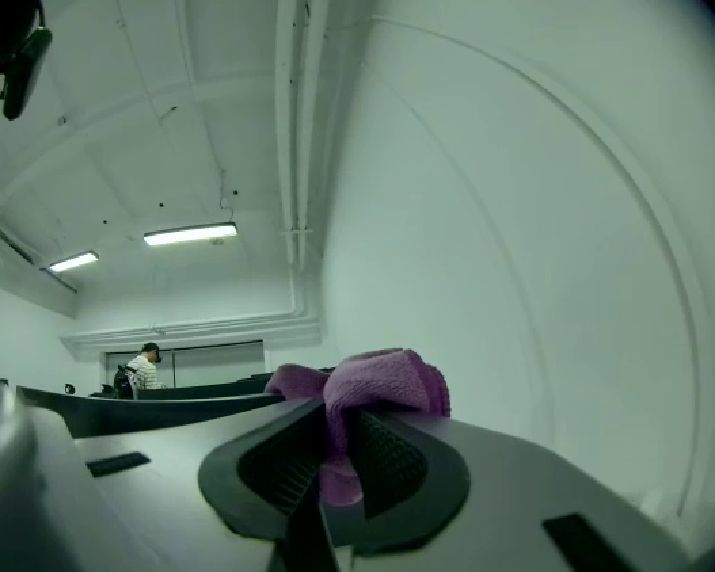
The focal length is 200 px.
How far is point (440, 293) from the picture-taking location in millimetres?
693

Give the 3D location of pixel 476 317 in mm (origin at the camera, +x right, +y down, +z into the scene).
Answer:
(340, 86, 541)

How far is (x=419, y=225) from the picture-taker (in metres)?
0.77

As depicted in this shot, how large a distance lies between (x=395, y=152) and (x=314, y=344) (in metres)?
3.25

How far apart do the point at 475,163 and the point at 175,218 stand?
3.48 m

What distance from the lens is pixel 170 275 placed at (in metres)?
2.97

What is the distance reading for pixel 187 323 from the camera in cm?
248.7

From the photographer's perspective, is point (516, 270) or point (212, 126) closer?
point (516, 270)

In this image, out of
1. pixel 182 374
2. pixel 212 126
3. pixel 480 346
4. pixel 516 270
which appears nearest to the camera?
pixel 516 270

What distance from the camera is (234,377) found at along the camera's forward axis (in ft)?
9.80

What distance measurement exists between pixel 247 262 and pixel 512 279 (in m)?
3.93

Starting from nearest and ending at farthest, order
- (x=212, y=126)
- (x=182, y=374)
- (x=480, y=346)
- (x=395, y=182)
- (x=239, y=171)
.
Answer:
(x=480, y=346) → (x=395, y=182) → (x=212, y=126) → (x=239, y=171) → (x=182, y=374)

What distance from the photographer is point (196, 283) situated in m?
3.09

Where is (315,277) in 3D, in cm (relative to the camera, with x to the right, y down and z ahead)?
(-77.1, -16.8, 370.8)

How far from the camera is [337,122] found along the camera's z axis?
63.37 inches

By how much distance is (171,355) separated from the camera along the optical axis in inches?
109.76

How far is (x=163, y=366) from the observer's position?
8.761ft

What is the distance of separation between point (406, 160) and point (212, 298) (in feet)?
12.10

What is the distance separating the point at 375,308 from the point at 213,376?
11.103 ft

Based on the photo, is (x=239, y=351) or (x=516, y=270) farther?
(x=239, y=351)

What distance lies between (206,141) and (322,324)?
10.144 feet

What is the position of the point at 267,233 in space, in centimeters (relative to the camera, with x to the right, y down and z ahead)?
(-143.0, -86.1, 308.4)

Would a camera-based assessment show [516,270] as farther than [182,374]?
No
